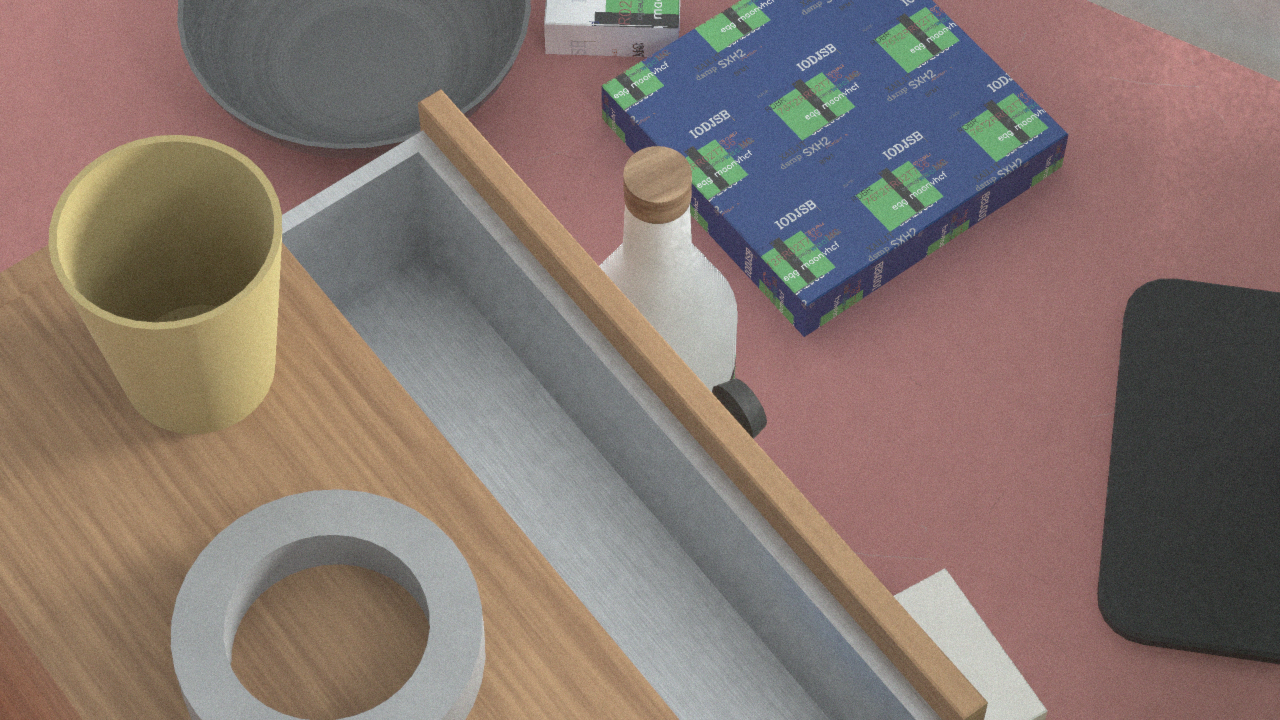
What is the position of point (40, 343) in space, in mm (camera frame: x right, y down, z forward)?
(-239, -7, 1222)

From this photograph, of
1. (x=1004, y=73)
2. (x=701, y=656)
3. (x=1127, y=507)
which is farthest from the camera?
(x=1004, y=73)

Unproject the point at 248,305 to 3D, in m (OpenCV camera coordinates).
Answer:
(-0.143, -0.020, 1.124)

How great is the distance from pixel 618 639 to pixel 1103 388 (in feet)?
1.483

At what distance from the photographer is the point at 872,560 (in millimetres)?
1586

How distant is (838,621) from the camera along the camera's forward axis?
119.6 cm

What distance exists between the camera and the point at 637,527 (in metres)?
1.309

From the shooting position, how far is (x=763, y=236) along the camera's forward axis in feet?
5.416

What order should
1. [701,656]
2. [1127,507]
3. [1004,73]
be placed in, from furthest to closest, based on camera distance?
[1004,73] > [1127,507] > [701,656]

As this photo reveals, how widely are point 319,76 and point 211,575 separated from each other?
648 millimetres

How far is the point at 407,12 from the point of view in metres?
1.765

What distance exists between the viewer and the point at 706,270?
1.416 meters

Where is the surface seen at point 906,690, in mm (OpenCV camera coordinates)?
(103, 127, 1181)

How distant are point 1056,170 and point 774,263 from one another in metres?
0.183

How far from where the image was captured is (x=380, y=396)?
3.966 feet

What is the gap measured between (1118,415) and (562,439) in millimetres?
406

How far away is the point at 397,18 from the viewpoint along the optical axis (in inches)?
69.43

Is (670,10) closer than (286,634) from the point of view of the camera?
No

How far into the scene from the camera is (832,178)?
5.480 ft

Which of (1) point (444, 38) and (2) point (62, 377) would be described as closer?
(2) point (62, 377)

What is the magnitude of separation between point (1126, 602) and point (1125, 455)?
8.6cm

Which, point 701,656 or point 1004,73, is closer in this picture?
point 701,656

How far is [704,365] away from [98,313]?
389 mm
